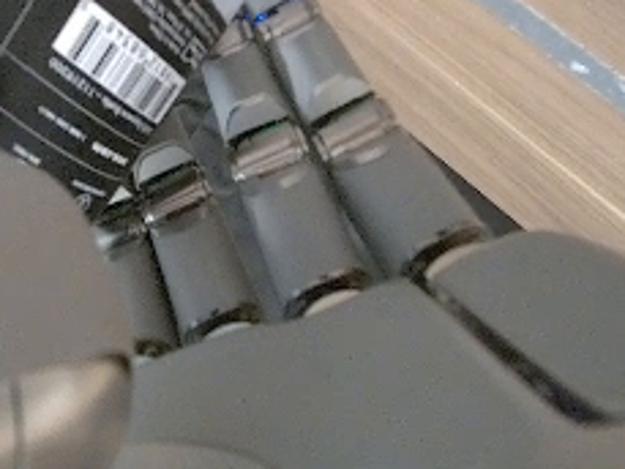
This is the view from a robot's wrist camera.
Question: i need the depth for the spot at (x=585, y=28)
Round it.
Answer: 8 in, roughly.

Question: What's the distance to the spot at (x=69, y=118) from the camera position? Round it.
Answer: Looks like 4 in.

Question: Which of these two is further from the camera: the spot at (x=470, y=80), the spot at (x=470, y=132)?
Answer: It's the spot at (x=470, y=132).

Question: Would the spot at (x=620, y=134) be more than 5 in from the camera in this shot? (yes/no)
Answer: yes

Question: Estimate the distance from the camera to the spot at (x=519, y=17). Round it.
Answer: Somewhere near 9 in.

Question: Find the distance between the spot at (x=468, y=88) and the spot at (x=620, y=134). Round it.
Answer: About 3 in.

Question: From where this photo was taken, how far away is the spot at (x=468, y=88)? Round it.
Answer: It's about 12 in away.

